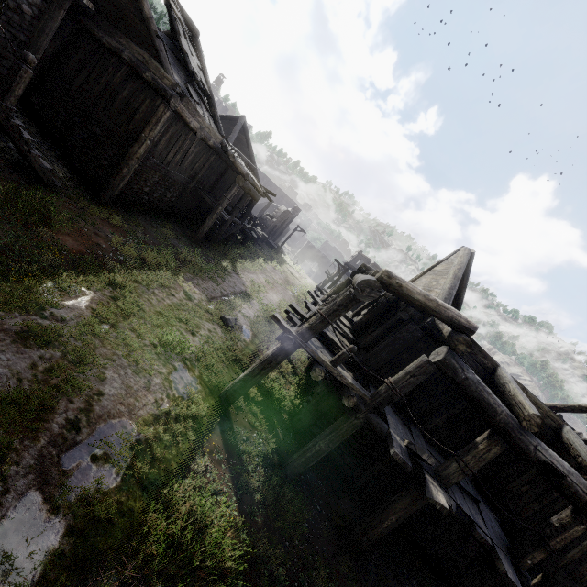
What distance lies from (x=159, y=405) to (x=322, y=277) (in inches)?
2147

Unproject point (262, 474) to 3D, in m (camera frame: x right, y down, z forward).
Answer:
(-0.73, 4.31, 6.98)

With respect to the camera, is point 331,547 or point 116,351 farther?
point 331,547

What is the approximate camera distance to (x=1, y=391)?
13.3ft

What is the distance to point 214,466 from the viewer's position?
239 inches

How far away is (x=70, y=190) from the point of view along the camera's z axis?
10562 millimetres

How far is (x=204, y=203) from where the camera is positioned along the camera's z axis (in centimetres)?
1927

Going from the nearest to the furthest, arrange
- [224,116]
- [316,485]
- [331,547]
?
1. [331,547]
2. [316,485]
3. [224,116]

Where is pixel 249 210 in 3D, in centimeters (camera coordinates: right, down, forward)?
(-313, -596, 2108)

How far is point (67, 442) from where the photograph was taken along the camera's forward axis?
164 inches

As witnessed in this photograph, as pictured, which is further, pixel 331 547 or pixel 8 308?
pixel 331 547

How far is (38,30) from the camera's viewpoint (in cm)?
850

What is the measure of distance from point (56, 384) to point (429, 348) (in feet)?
29.2

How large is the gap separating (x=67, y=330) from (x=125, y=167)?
27.9ft

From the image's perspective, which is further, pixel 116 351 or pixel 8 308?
pixel 116 351

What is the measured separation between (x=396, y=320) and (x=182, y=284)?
811 centimetres

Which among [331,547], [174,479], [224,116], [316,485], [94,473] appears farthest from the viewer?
[224,116]

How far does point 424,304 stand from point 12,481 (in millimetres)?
7463

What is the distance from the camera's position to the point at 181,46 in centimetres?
1148

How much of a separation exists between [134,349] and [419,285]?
1211 centimetres

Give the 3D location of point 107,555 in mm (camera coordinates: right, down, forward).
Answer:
(-2379, 3354, 3760)

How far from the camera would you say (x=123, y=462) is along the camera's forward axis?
4547mm

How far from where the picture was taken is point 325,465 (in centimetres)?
911
